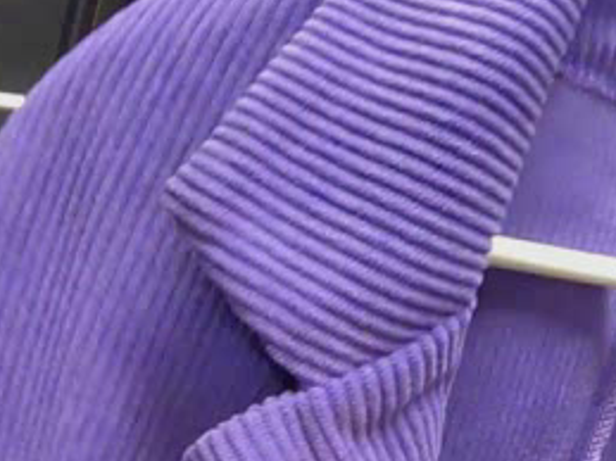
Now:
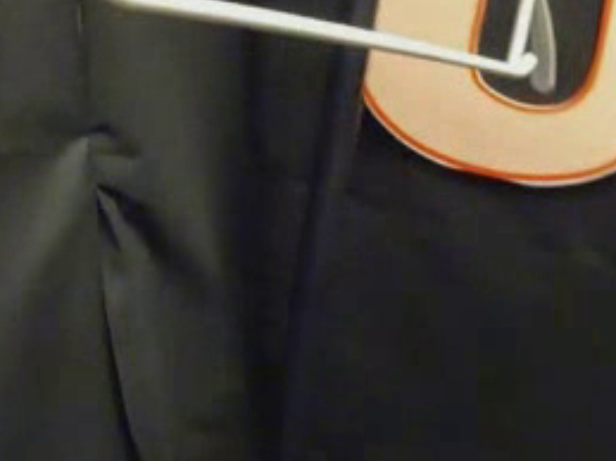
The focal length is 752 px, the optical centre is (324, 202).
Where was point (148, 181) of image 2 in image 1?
hidden
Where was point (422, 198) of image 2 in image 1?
hidden
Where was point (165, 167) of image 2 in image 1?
hidden
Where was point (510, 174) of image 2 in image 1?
hidden
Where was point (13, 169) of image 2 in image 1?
out of view
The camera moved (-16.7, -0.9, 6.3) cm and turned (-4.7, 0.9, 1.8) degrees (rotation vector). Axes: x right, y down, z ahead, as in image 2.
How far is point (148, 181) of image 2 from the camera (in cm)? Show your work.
Same point in image 1: hidden, so can't triangulate
Depth ≈ 72.7 cm
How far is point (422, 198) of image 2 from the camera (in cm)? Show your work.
Same point in image 1: hidden, so can't triangulate
Depth ≈ 68.4 cm
